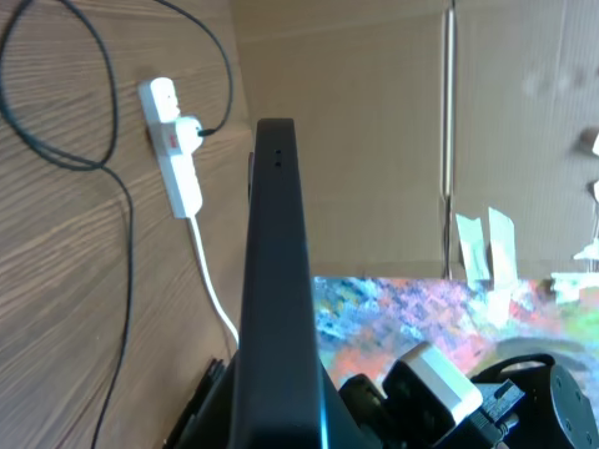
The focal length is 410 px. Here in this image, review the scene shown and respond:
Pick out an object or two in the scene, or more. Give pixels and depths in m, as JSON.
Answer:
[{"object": "phone", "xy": [280, 275], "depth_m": 0.084}]

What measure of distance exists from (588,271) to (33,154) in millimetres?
1075

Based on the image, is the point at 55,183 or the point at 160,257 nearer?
the point at 55,183

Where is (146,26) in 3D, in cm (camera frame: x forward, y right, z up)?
(57.1, -22.0, 28.5)

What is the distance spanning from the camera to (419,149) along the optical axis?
2.965ft

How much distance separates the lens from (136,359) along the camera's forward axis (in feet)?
1.736

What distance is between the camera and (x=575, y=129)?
81.9 centimetres

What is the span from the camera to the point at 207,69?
755mm

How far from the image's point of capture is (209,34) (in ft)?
2.506

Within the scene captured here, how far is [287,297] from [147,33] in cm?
61.3

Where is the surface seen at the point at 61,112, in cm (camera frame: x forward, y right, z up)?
(42.0, -25.4, 11.9)

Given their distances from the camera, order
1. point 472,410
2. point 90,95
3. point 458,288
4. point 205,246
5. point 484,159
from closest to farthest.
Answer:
point 472,410 → point 90,95 → point 205,246 → point 484,159 → point 458,288

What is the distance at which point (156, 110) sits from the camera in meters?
0.554

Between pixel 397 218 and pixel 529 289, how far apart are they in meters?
0.368

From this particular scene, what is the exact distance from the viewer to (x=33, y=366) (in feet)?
1.238

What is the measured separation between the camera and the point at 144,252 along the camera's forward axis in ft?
1.808

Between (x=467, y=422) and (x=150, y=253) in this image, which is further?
(x=150, y=253)

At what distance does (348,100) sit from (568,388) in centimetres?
72.9
